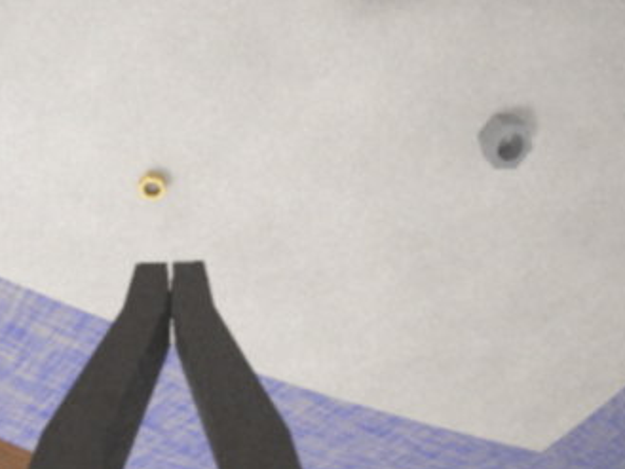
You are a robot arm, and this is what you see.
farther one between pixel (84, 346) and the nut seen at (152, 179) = pixel (84, 346)
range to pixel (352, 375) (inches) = 15.3
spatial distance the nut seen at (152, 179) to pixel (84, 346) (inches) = 5.8
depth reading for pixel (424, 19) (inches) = 9.3
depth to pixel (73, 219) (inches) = 10.6
